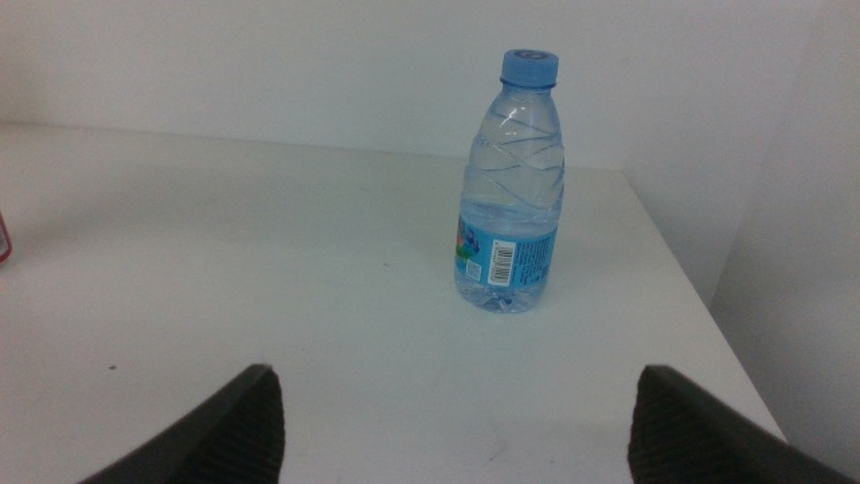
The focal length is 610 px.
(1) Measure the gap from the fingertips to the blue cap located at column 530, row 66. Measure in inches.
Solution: 10.6 in
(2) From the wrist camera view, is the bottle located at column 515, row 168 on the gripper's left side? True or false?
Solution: false
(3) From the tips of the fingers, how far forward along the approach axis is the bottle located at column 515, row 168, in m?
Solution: 0.259 m
